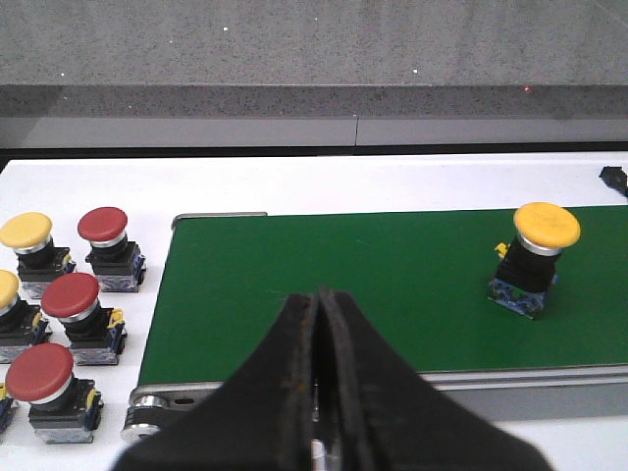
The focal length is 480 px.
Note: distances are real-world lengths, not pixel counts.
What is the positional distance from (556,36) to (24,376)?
67.6 cm

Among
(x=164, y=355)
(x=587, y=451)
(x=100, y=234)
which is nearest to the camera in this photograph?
(x=164, y=355)

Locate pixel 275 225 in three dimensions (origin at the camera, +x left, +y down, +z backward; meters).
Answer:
(0.033, 0.010, -0.400)

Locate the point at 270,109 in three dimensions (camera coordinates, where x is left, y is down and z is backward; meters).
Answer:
(0.050, -0.118, -0.545)

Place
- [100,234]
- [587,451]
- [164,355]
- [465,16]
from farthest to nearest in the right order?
[465,16] → [100,234] → [587,451] → [164,355]

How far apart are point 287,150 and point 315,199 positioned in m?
0.097

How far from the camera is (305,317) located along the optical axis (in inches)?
3.98

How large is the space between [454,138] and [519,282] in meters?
0.298

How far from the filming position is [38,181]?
0.546 meters

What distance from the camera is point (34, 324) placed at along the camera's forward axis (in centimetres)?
36.8

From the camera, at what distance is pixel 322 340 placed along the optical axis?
4.30 inches

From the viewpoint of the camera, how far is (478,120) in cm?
56.9

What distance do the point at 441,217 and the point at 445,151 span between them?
0.705ft

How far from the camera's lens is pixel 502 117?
562mm

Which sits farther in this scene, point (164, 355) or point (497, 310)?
point (497, 310)

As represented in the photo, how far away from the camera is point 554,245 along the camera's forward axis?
0.979 feet

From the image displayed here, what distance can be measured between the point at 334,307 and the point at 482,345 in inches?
9.67

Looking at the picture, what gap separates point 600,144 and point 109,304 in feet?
1.926

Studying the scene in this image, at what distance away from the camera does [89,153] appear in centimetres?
58.6

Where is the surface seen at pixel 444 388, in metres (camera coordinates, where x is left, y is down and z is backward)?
(-0.084, 0.112, -0.311)

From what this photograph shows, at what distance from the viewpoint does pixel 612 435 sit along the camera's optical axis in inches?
13.43

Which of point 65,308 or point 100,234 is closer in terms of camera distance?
point 65,308

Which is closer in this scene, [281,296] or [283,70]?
[281,296]
